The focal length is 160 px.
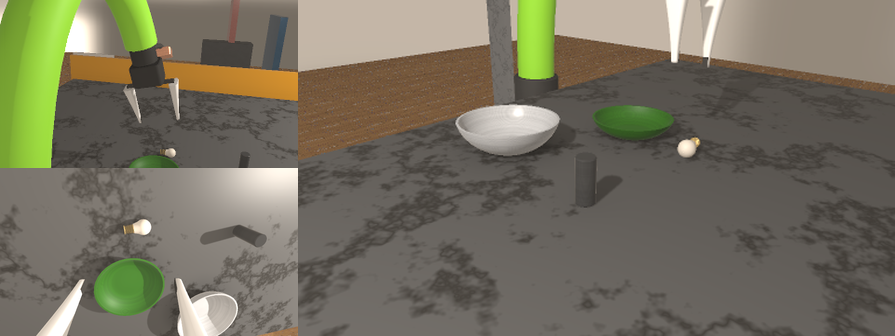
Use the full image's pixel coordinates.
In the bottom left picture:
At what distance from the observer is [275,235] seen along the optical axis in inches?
12.96

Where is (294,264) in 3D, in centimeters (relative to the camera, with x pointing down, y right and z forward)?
(3.0, 33.7, 38.1)

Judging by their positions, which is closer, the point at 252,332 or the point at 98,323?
the point at 98,323

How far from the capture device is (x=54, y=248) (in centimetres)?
24.4

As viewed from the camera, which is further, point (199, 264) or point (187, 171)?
point (199, 264)

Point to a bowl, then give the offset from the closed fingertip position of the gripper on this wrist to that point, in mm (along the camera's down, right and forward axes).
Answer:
(129, 287), offset (35, -18, 135)

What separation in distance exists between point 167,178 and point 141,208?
0.182 feet

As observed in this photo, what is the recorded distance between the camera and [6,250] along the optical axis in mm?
231

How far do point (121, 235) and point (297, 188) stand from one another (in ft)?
1.05

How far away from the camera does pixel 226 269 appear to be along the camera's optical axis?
0.34 m

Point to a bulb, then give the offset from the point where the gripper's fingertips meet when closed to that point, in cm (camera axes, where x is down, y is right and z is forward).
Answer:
(138, 227), offset (-6.4, 0.3, 7.3)

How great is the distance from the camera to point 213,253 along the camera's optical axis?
1.029 feet

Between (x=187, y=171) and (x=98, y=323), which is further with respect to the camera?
(x=98, y=323)

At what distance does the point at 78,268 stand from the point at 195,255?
0.21 meters

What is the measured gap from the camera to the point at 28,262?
0.802ft

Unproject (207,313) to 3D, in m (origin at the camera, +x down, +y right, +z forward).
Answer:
(0.142, 0.137, 0.381)

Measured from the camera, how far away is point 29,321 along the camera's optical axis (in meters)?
0.29

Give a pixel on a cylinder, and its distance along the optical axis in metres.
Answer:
[249,235], 0.265 metres

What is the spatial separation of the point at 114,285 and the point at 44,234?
0.14 metres

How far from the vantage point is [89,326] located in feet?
1.07
